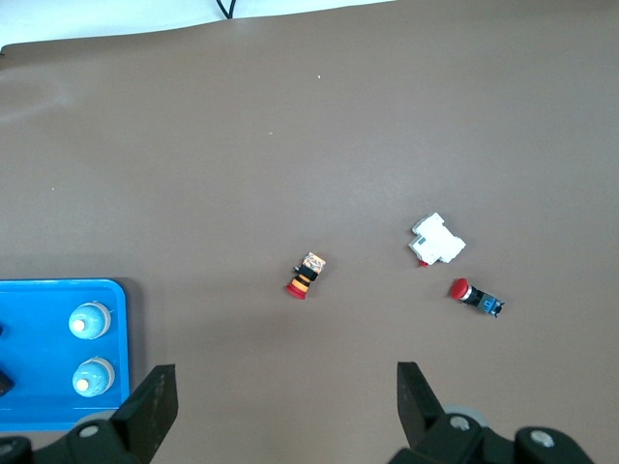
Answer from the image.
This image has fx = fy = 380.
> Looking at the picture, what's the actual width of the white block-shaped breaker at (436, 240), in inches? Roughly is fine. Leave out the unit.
3
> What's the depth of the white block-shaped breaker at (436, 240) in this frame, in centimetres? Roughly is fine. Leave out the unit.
61
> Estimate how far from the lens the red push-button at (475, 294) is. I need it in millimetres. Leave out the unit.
612
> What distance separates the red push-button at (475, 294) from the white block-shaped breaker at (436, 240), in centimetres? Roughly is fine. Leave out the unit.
11
